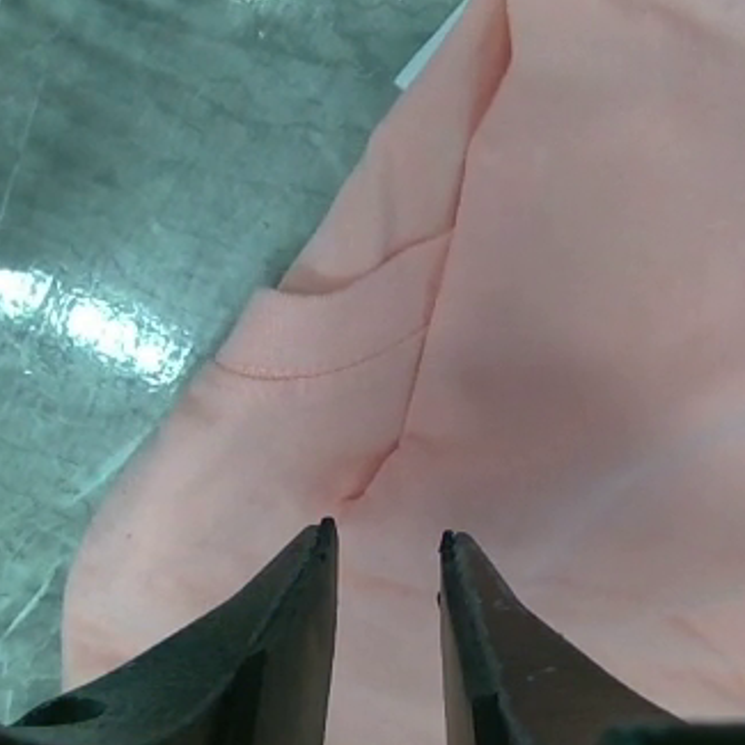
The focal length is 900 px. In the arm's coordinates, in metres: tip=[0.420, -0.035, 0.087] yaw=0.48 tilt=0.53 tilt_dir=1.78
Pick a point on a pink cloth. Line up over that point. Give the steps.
Pink cloth: at (730, 292)
Where the gripper would land: (356, 408)
Error right in the image: about 0.089 m
Error up in the image: about 0.027 m
Image right, in the arm's axes = (cos(yaw), sin(yaw)) = (cos(0.48), sin(0.48)) = (0.887, 0.462)
Image up, in the arm's axes = (-sin(yaw), cos(yaw)) = (-0.462, 0.887)
Move = error right * image right + error up * image up = 0.089 * (0.887, 0.462) + 0.027 * (-0.462, 0.887) = (0.066, 0.065) m
Target = tip + move = (0.420, -0.035) + (0.066, 0.065) = (0.486, 0.030) m
Distance to move = sqrt(0.066^2 + 0.065^2) = 0.093 m
Lined up to begin with (within 0.02 m)? 0.093 >= 0.02, so no
